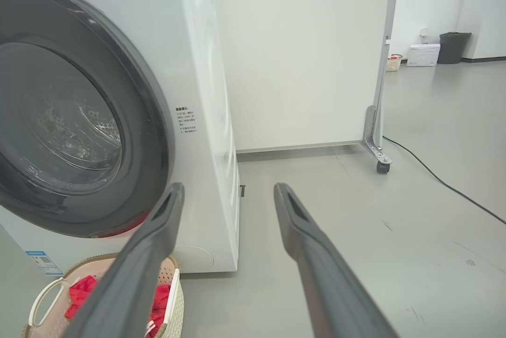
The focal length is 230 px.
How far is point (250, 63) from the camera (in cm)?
84.8
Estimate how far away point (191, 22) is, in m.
0.314
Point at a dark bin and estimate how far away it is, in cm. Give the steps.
Pixel: (452, 46)
Edges: (453, 63), (455, 31)
Size in pixels = sqrt((455 - 453)**2 + (63 - 31)**2) = 32 px
Actual size ~ 27.9 cm
Depth = focal length * actual size / size in pixels = 230 * 27.9 / 32 = 200.5 cm
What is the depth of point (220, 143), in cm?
49.5
